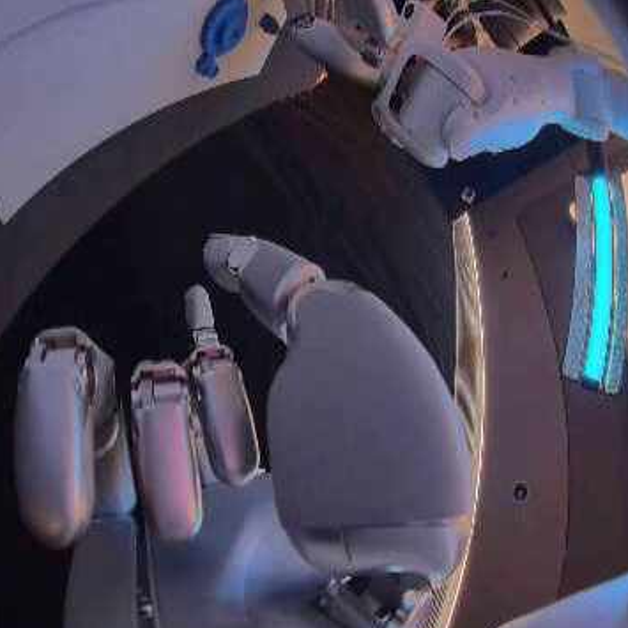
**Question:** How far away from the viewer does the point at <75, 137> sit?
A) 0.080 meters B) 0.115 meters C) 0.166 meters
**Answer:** B)

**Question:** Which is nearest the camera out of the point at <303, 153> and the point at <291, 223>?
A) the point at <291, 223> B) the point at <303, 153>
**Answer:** A)

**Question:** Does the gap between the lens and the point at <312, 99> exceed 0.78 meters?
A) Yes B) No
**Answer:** A)

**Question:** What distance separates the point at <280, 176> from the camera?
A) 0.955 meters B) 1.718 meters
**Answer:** A)

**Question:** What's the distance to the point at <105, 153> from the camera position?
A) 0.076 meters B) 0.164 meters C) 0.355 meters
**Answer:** B)

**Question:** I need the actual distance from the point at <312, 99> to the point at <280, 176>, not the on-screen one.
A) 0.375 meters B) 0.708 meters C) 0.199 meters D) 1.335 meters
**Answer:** B)

